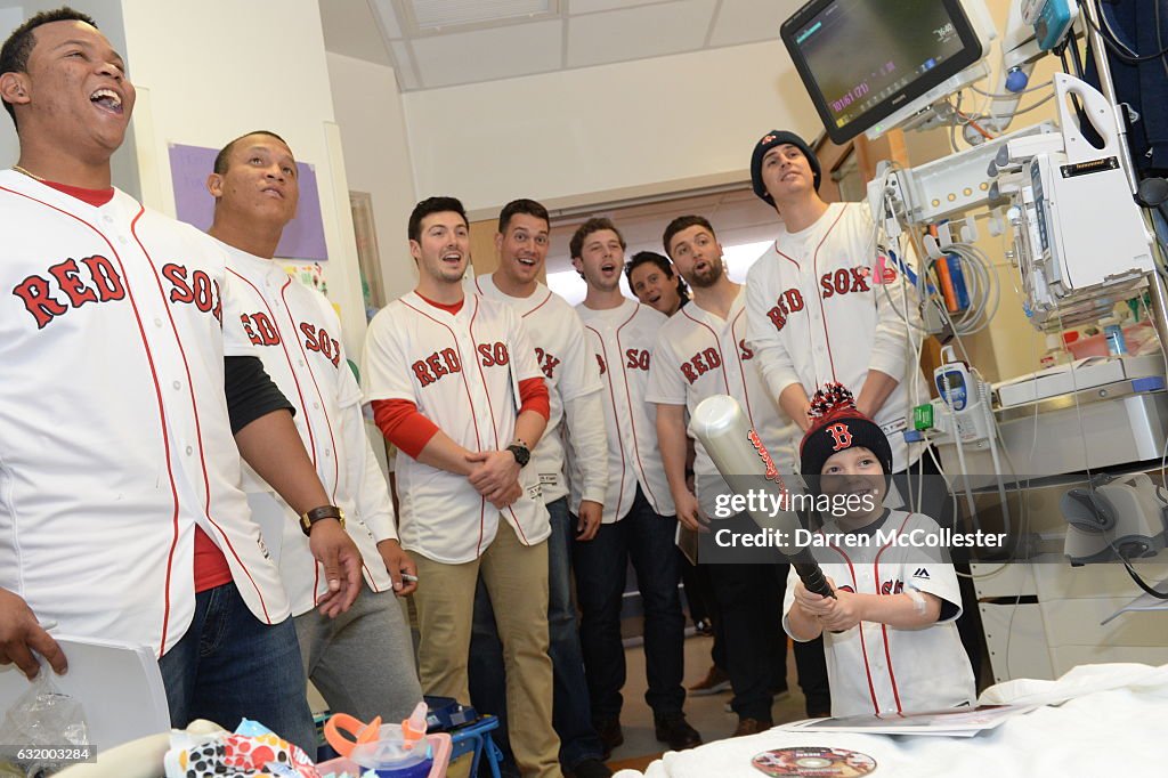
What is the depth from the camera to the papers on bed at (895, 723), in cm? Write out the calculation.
Edges: (783, 728), (1036, 709)
Actual size across the line of sight ≈ 29.2 cm
Apparent size = sqrt((1036 - 783)^2 + (728 - 709)^2) = 254 px
Focal length ≈ 990 px
Depth = focal length * actual size / apparent size = 990 * 29.2 / 254 = 113.8 cm
